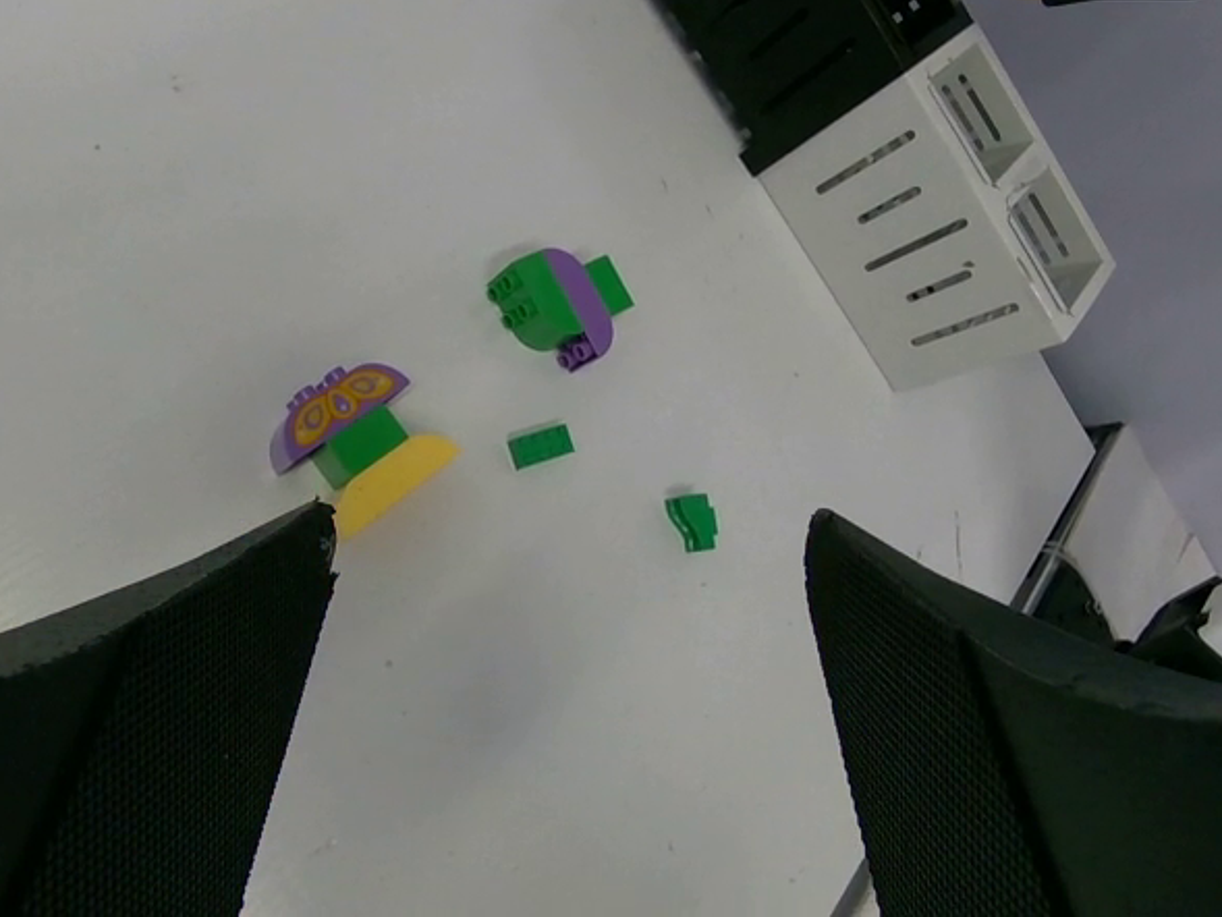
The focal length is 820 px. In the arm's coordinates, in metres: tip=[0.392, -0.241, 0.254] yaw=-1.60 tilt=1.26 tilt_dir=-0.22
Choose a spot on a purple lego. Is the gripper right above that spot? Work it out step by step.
Purple lego: pixel (326, 407)
Where the gripper would land: (299, 615)
Offset right in the image ≈ -0.005 m (measured in the arm's xy plane; from this camera angle, the point appears right of the landing spot)
Offset up in the image ≈ 0.083 m
Image right, in the arm's axes = (cos(yaw), sin(yaw)) = (cos(-1.60), sin(-1.60)) = (-0.029, -1.000)
Image up, in the arm's axes = (-sin(yaw), cos(yaw)) = (1.000, -0.029)
Move = offset right × image right + offset up × image up = -0.005 × (-0.029, -1.000) + 0.083 × (1.000, -0.029) = (0.083, 0.003) m
New position = tip + move = (0.392, -0.241) + (0.083, 0.003) = (0.475, -0.238) m
Distance to move = √(0.083² + 0.003²) = 0.083 m
Lined up (within 0.02 m)? 0.083 ≥ 0.02, so no
